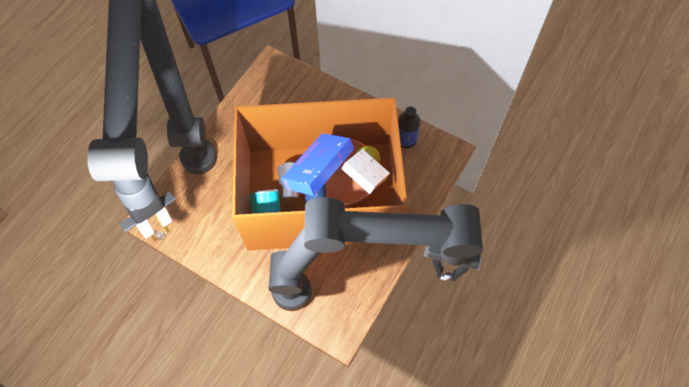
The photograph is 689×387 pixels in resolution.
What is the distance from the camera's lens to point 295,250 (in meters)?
1.219

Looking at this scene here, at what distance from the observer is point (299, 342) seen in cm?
229.4

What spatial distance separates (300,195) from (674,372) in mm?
1586

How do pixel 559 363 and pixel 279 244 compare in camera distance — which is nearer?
pixel 279 244

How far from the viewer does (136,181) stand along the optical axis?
1120 millimetres

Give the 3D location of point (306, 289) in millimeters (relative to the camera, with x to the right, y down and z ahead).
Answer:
(-94, 236, 1505)

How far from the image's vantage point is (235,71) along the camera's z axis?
9.296 ft

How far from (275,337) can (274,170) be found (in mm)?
871

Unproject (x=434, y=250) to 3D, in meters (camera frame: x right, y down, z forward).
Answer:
(0.188, 0.119, 1.268)

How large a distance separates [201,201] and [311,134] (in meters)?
0.346

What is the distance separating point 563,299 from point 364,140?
116.9cm

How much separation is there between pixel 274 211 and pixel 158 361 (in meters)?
1.064

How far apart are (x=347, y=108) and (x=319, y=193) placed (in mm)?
229

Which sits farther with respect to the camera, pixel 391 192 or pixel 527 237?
pixel 527 237

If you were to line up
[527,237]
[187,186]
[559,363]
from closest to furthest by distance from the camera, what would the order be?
[187,186] → [559,363] → [527,237]

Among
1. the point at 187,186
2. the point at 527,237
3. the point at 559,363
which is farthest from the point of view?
the point at 527,237

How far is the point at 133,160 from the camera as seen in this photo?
1058 mm

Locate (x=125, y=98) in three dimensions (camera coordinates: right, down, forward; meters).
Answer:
(-0.391, -0.170, 1.091)

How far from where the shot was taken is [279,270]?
4.396 feet

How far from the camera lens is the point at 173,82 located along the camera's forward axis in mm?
1399

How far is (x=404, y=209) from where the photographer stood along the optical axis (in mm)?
1404

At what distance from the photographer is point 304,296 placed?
58.91 inches

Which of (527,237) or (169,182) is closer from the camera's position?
(169,182)
